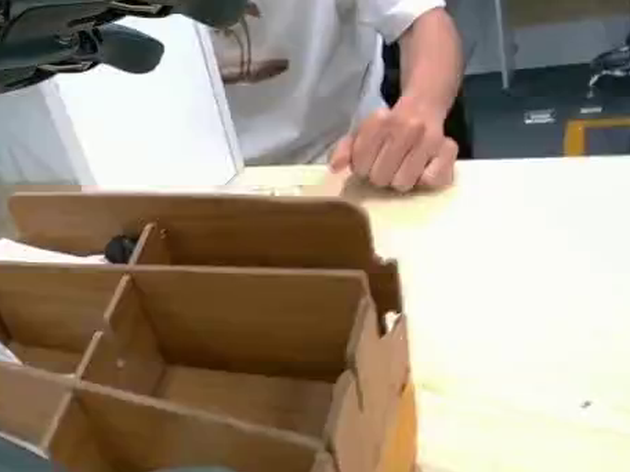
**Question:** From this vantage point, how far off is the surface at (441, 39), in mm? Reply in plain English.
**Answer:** Close to 737 mm.

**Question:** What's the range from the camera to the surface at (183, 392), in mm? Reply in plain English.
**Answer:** Somewhere near 244 mm.

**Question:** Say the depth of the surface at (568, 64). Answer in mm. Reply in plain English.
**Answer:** About 3042 mm.

